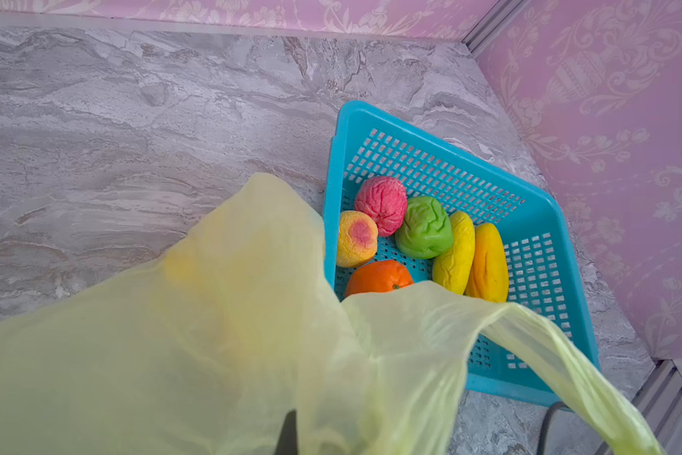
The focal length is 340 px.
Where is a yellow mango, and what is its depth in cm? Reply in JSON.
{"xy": [488, 284], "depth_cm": 44.5}
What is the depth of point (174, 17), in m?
0.464
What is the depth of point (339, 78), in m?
0.545
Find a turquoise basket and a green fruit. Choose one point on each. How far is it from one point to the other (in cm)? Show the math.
Turquoise basket: at (377, 144), depth ≈ 41.3 cm
Green fruit: at (424, 234), depth ≈ 42.2 cm
Gap across the image ≈ 11.9 cm
Depth gap = 42.2 - 41.3 = 0.9 cm
Straight-line distance = sqrt(gap across the image^2 + depth gap^2) = sqrt(11.9^2 + 0.9^2) = 11.9 cm
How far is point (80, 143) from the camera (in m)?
0.345
